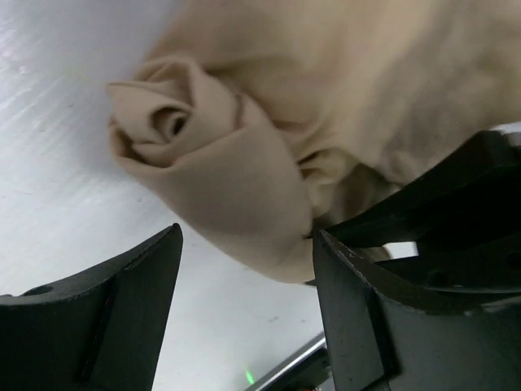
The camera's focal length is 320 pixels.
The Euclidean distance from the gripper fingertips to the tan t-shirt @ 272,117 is 62 millimeters.
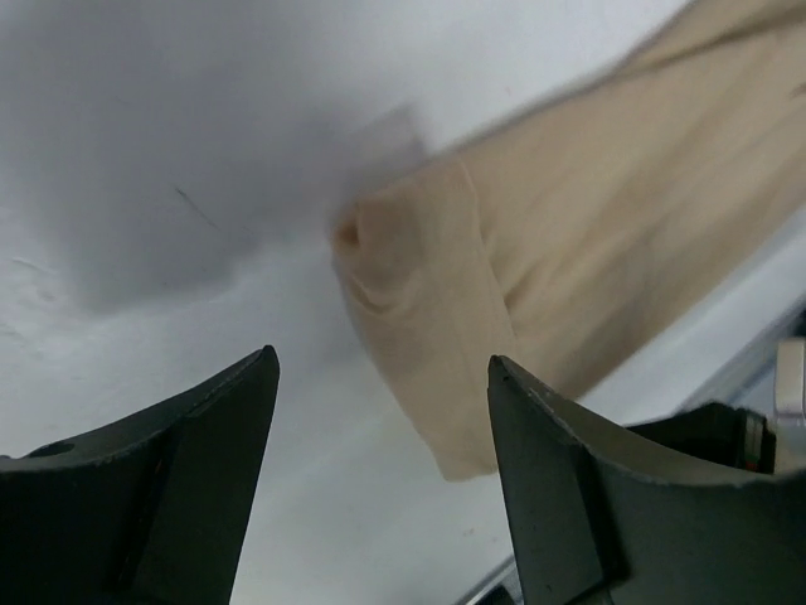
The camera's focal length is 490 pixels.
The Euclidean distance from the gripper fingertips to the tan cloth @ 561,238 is 132 millimeters.
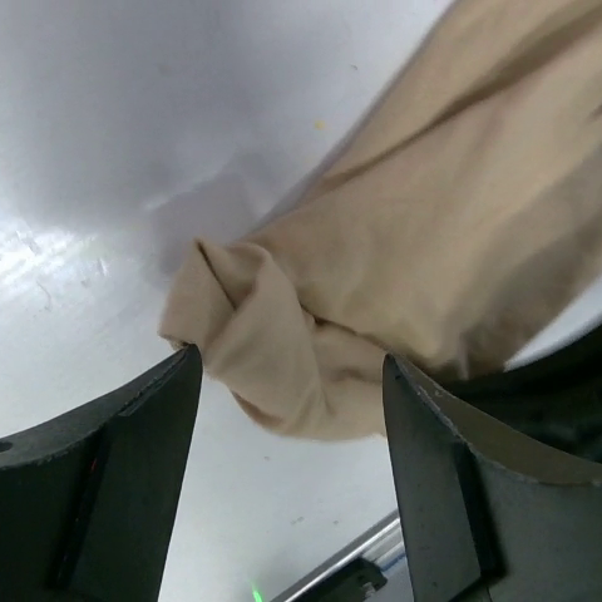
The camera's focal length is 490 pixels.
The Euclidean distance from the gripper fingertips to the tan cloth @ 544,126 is 152 millimeters.
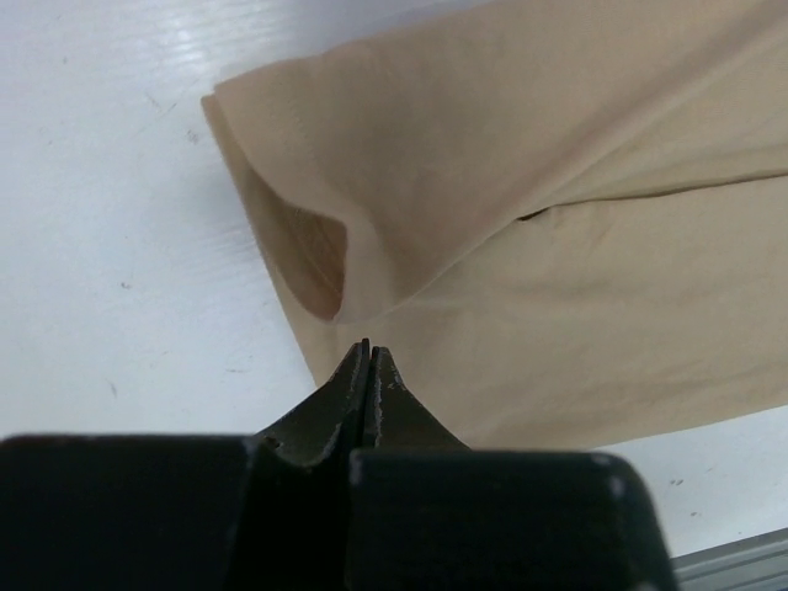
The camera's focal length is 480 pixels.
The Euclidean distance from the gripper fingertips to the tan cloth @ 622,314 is 131 millimeters.
